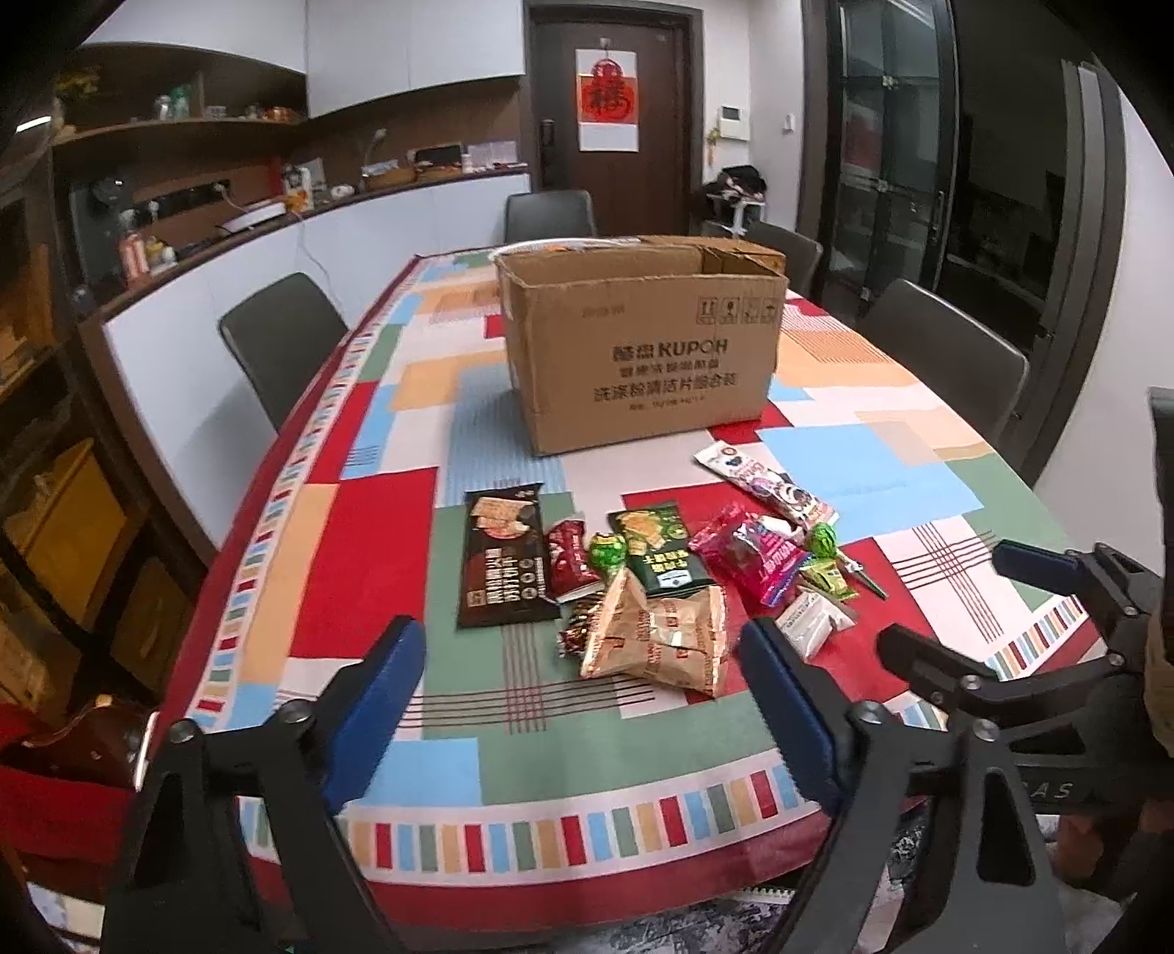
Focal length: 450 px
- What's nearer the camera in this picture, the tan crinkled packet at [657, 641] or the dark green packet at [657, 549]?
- The tan crinkled packet.
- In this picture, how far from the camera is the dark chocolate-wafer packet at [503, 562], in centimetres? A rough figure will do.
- Around 29 cm.
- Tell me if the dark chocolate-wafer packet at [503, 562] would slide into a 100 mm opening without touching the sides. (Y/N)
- Y.
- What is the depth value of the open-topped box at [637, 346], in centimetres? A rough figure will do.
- Around 34 cm.
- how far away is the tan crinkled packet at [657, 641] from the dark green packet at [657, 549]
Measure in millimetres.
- Around 86 mm.
